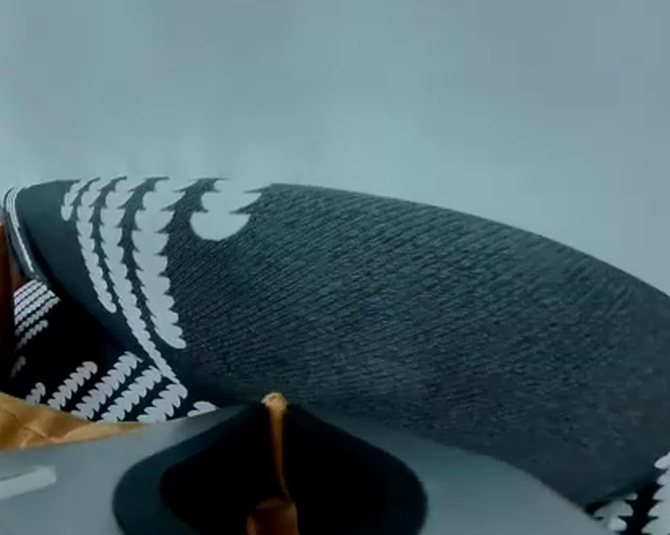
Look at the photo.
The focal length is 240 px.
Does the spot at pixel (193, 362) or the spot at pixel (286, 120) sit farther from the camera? spot at pixel (193, 362)
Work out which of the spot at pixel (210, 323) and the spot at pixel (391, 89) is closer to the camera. spot at pixel (391, 89)
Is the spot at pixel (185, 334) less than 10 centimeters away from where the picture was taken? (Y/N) N
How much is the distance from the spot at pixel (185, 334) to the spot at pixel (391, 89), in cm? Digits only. 24.8
